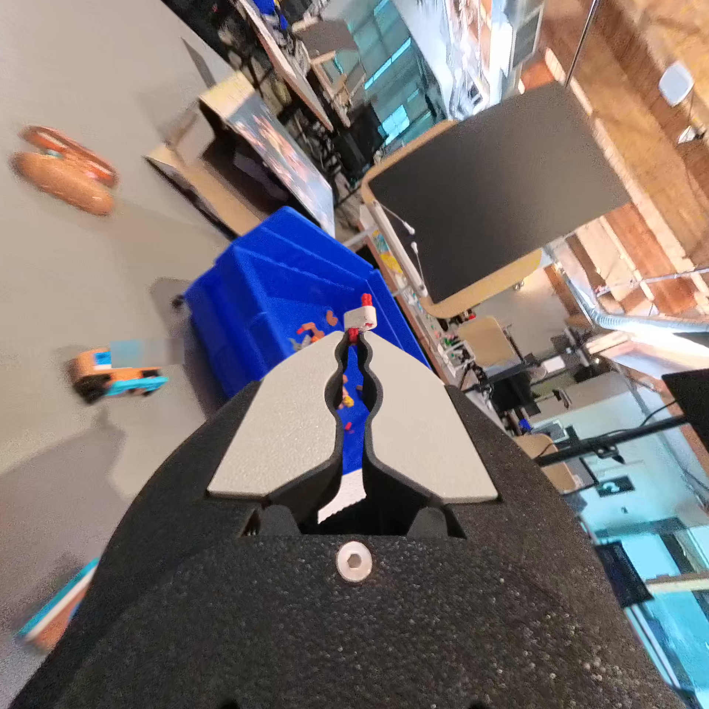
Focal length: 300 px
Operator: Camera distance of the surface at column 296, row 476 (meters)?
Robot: 0.067 m
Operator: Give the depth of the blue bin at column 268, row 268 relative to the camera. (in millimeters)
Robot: 295 mm
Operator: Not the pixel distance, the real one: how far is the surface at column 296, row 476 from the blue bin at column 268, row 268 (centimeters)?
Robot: 26.5 cm
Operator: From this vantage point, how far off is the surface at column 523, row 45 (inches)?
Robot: 132.6 in
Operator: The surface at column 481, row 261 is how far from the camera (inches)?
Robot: 22.2 in
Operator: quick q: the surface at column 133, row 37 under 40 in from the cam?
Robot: yes
